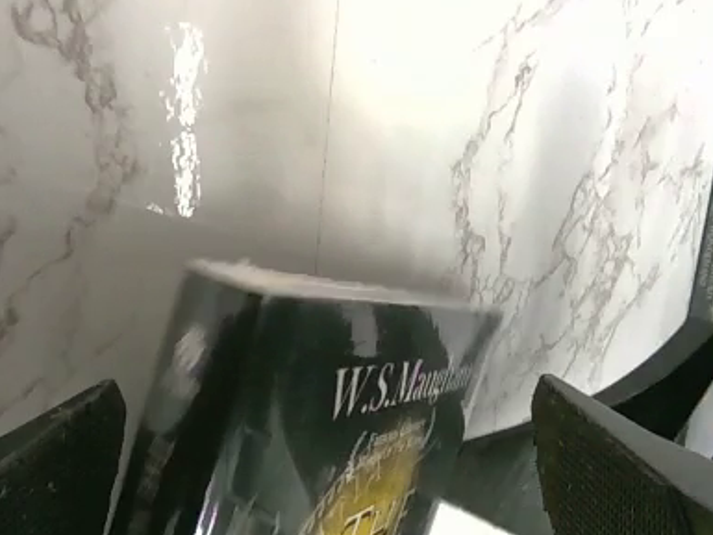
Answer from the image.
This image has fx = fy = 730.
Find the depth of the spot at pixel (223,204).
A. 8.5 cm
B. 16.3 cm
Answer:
B. 16.3 cm
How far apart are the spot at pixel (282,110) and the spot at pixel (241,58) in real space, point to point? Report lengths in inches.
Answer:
0.6 in
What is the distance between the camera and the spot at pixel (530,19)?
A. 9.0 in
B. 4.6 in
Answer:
A. 9.0 in
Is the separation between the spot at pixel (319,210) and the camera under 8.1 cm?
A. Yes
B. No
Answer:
B. No
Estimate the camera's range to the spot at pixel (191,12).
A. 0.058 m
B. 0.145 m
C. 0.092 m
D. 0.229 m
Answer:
B. 0.145 m
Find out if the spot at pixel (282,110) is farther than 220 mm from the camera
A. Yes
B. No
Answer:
B. No
